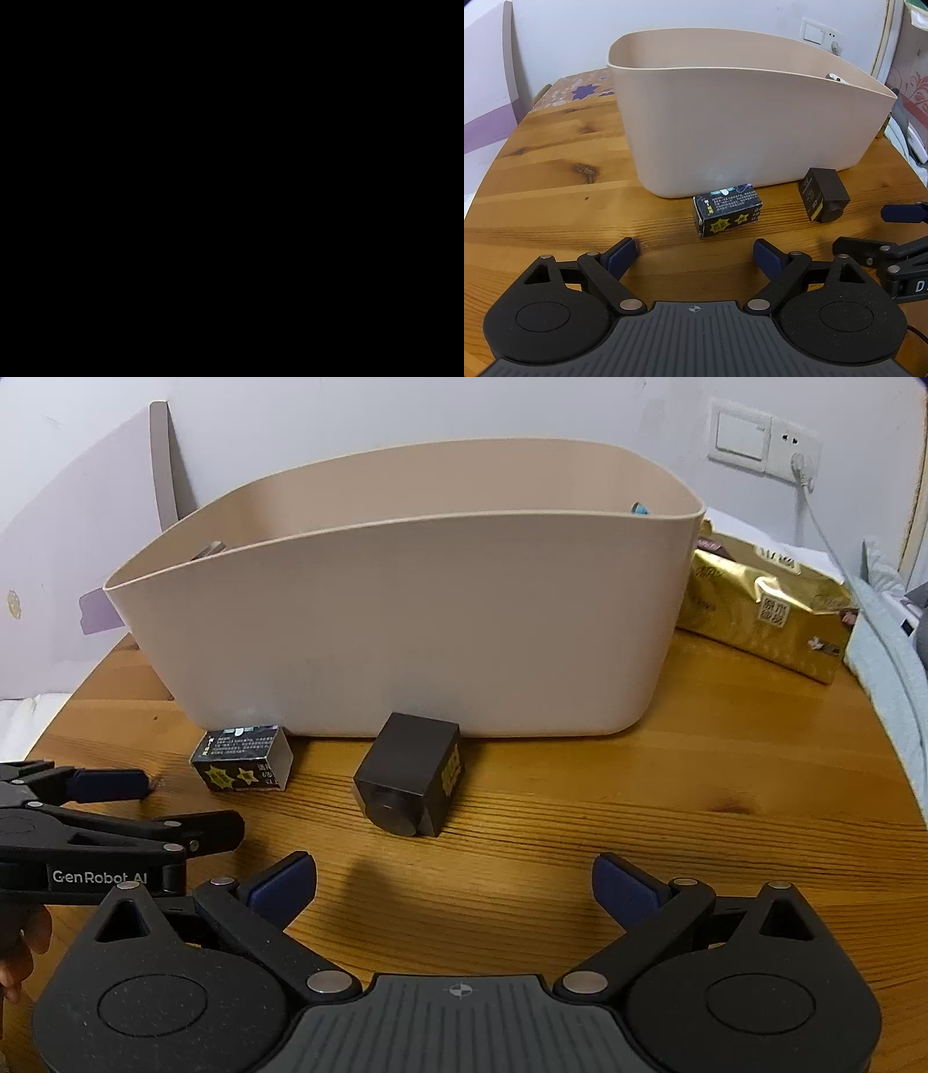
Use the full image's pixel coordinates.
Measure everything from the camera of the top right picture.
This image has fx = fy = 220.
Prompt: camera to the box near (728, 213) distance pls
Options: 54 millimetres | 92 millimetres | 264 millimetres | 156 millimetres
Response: 156 millimetres

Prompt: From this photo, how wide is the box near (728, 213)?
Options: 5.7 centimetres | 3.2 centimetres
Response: 3.2 centimetres

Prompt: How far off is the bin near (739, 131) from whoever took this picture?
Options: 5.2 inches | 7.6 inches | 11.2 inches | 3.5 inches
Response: 5.2 inches

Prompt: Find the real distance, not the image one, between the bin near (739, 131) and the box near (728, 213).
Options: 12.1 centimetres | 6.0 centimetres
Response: 6.0 centimetres

